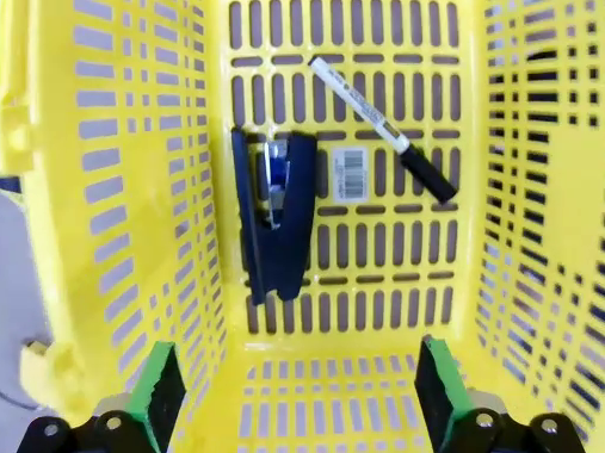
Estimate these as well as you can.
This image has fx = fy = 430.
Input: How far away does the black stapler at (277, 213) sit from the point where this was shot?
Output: roughly 0.298 metres
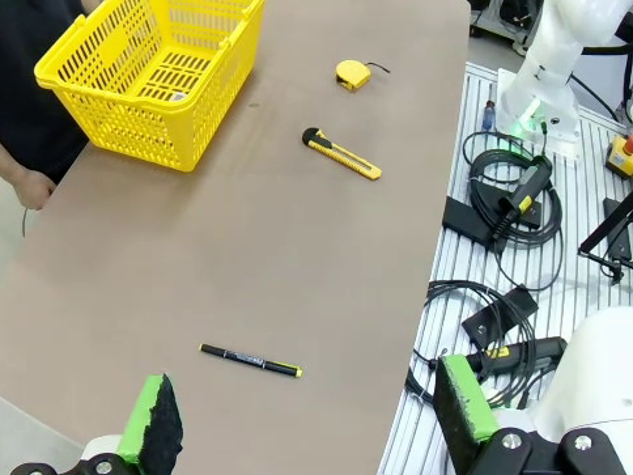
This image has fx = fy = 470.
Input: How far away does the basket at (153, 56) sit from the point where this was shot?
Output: roughly 0.822 metres
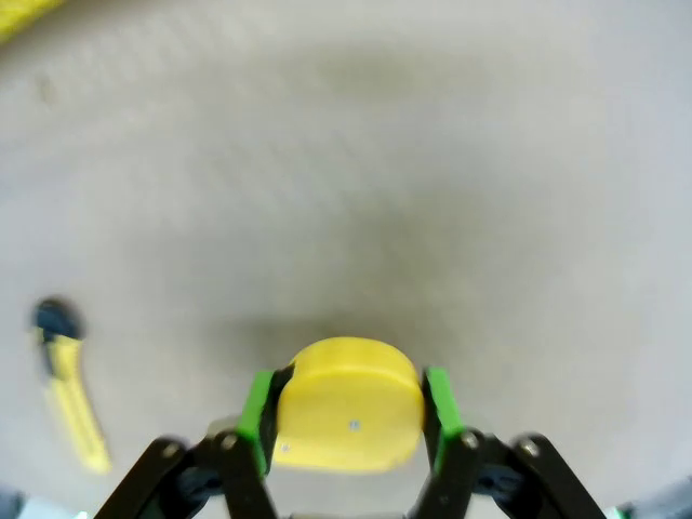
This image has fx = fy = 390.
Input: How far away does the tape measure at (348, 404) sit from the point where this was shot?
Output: roughly 0.125 metres
